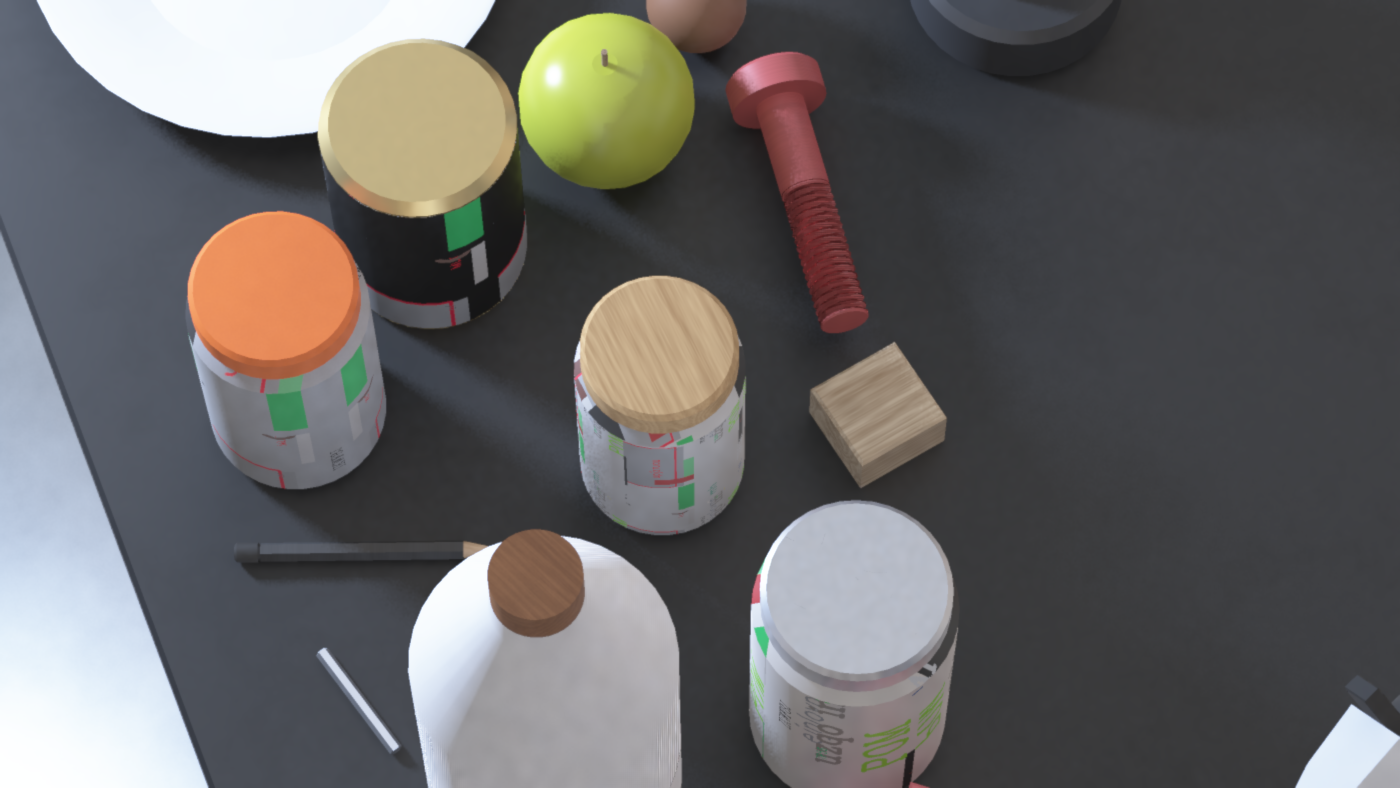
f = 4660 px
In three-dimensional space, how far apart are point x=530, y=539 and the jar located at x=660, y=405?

approx. 0.24 meters

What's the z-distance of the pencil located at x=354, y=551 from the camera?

approx. 1.77 meters

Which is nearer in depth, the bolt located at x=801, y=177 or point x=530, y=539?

point x=530, y=539

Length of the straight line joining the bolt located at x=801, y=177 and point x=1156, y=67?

approx. 0.16 meters

